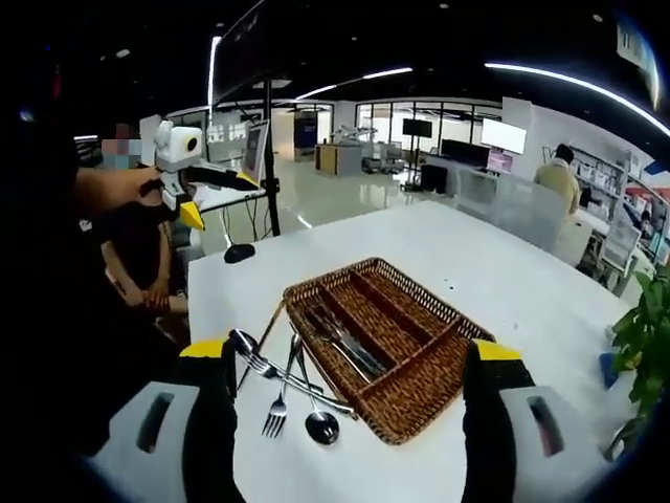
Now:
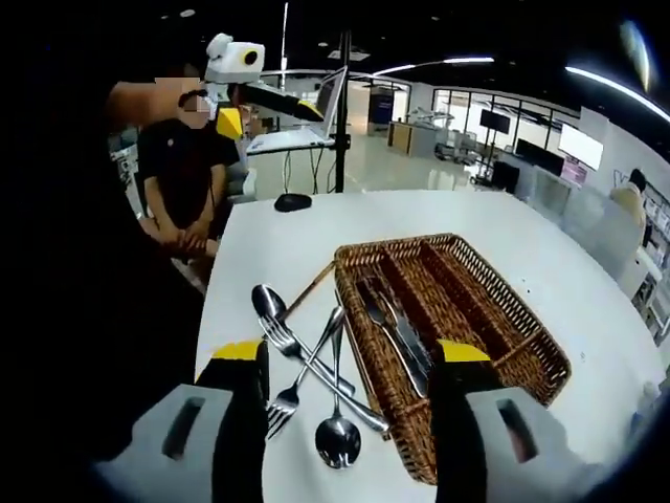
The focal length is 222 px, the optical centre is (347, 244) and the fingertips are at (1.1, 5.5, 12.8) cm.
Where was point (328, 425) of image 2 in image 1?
[312, 418]
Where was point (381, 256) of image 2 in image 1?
[319, 288]
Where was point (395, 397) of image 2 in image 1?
[348, 385]
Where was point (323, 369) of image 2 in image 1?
[296, 381]
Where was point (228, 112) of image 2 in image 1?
[187, 206]
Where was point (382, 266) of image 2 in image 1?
[322, 296]
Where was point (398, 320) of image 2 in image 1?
[341, 334]
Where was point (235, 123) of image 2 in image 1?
[193, 214]
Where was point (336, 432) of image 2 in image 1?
[319, 421]
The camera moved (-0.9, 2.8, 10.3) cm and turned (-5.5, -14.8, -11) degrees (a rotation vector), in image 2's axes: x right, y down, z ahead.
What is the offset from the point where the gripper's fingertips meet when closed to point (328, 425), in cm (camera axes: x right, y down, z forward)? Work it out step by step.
Same point in image 1: (312, 418)
Lens distortion: large, but it has little effect on this depth
Without the rotation = (312, 418) rotated by (5.5, 14.8, 11) degrees = (342, 379)
Disparity in y = 379 - 425 = -46 px
Pixels from centre = 379 - 244 = 135 px
Depth = (focal length * move down - pixels from centre * move ahead) / disparity = (222 * 2.8 - 135 * 10.3) / (-46) = (621.6 - 1390.5) / (-46) = -768.9 / (-46) = 16.7 cm
Right of the camera ≈ -2.0 cm
Down from the camera ≈ 18.3 cm
From the fingertips = (right, down, depth) - fingertips = (-2.0, 18.3, 16.7) - (1.1, 5.5, 12.8) = (-3.1, 12.8, 3.9) cm
Between the fingers? no
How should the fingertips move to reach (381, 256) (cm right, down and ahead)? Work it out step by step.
Same point in image 1: (319, 288)
Lens distortion: too large to triangulate
Depth by eye ≈ 38.0 cm
Right of the camera = (x - centre x) * depth / focal length = (381 - 347) * 38.0 / 222 = 5.8 cm
Down from the camera = (y - centre y) * depth / focal length = (256 - 244) * 38.0 / 222 = 2.1 cm
From the fingertips = (right, down, depth) - fingertips = (5.8, 2.1, 38.0) - (1.1, 5.5, 12.8) = (4.7, -3.4, 25.2) cm
Between the fingers? no
